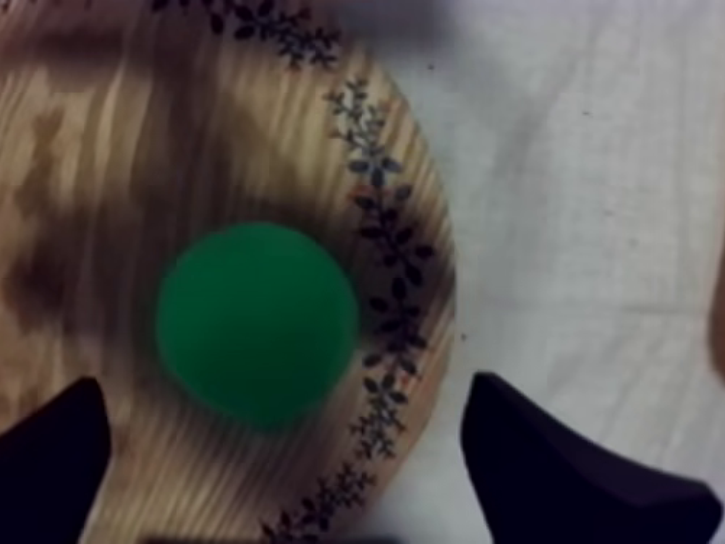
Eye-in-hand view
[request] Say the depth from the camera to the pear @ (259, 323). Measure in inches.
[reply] 6.4 inches.
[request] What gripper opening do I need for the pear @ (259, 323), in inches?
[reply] 2.4 inches.
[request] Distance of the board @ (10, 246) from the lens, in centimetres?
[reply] 20.4 centimetres.
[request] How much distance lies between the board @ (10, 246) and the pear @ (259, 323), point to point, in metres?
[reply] 0.117 metres.
